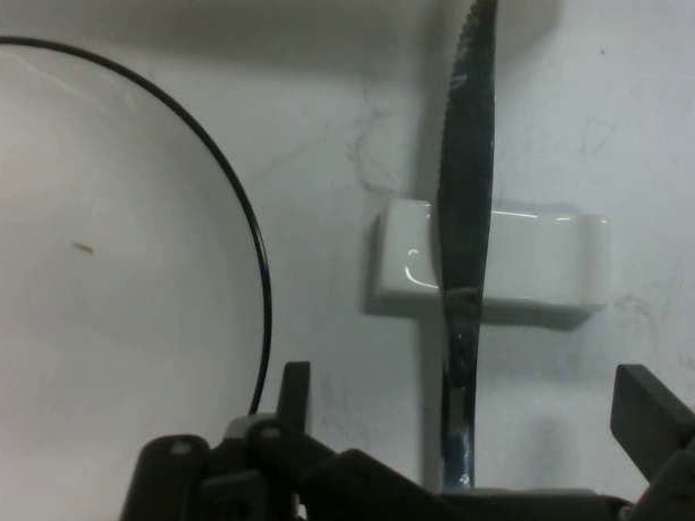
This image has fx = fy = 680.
> Would you say the knife at x=466, y=232 lies more than 27 cm from where the camera is?
nope
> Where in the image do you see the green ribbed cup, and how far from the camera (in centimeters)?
I can't spot any green ribbed cup.
> depth of the surface at x=120, y=108
In centimeters, please. Round it.
23 cm, roughly.
